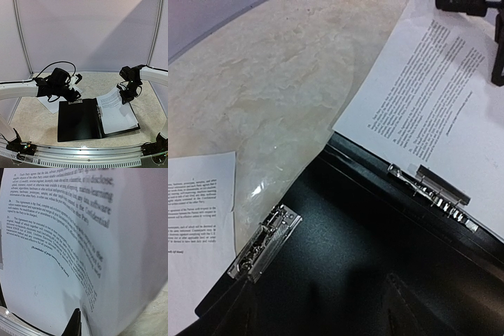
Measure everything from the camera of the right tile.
The approach-axis offset between the TCP and the spine clip at (433, 190) is 14 centimeters.
Laterally, the spine clip at (433, 190) lies away from the gripper tips by 12 centimeters right.
